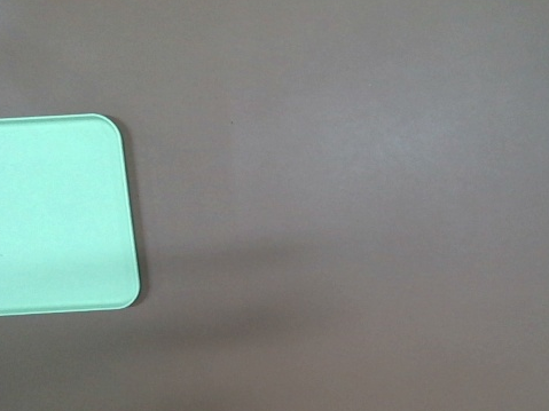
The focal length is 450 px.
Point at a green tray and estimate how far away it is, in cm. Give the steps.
Position in the image: (45, 245)
Endpoints: (37, 117), (48, 311)
Size in pixels = sqrt((48 - 37)^2 + (311 - 117)^2) = 194 px
Actual size: about 26.8 cm
Distance = focal length * actual size / size in pixels = 450 * 26.8 / 194 = 62.2 cm
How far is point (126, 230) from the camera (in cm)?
61.1
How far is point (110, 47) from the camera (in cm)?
57.2
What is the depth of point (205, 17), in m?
0.57
